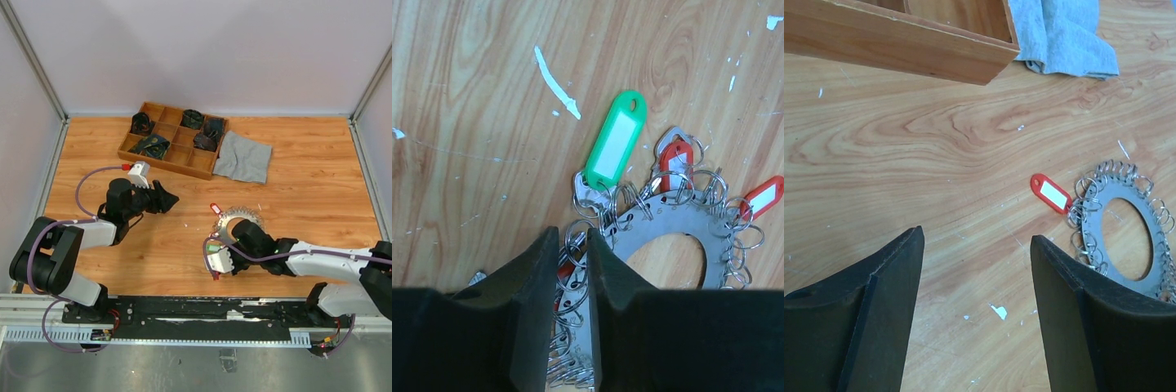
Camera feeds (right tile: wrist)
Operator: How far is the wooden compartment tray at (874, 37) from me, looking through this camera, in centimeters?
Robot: 19.7 centimeters
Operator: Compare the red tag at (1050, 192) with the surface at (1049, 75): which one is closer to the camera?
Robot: the red tag at (1050, 192)
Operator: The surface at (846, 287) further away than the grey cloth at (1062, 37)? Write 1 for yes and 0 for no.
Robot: 0
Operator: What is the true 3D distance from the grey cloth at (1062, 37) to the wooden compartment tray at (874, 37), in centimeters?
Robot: 20.5 centimeters
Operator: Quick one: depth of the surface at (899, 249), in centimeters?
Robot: 11.4 centimeters
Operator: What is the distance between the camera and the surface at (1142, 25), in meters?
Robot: 0.504 meters
